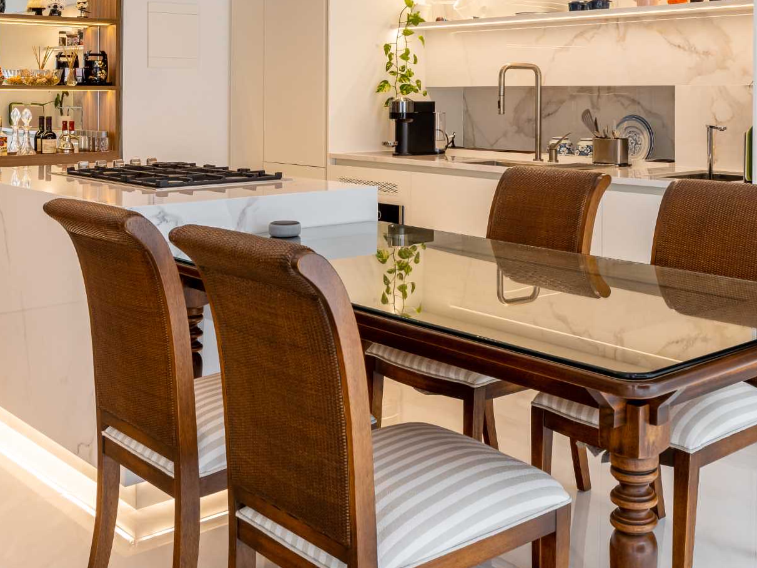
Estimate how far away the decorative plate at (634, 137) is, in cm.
469.5
